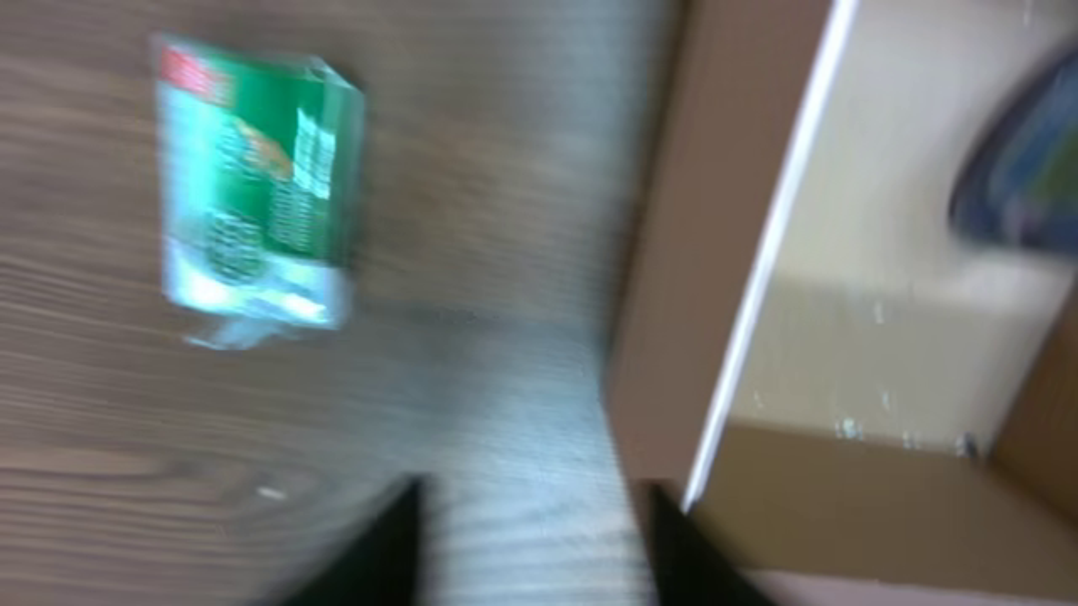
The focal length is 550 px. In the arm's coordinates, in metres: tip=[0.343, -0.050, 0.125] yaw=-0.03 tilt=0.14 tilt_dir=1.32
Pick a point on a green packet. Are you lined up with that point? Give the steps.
Green packet: pixel (260, 115)
Going straight down, the gripper lands at: (530, 287)
Error right in the picture ~ -0.085 m
Error up in the picture ~ 0.063 m
Picture right, in the arm's axes = (cos(yaw), sin(yaw)) = (cos(-0.03), sin(-0.03)) = (1.000, -0.030)
Picture up, in the arm's axes = (-sin(yaw), cos(yaw)) = (0.030, 1.000)
Move = error right * picture right + error up * picture up = -0.085 * (1.000, -0.030) + 0.063 * (0.030, 1.000) = (-0.083, 0.066) m
New position = tip + move = (0.343, -0.050) + (-0.083, 0.066) = (0.260, 0.016) m
Length of the move = sqrt((-0.083)**2 + 0.066**2) = 0.106 m
Lined up (within 0.02 m)? 0.106 >= 0.02, so no
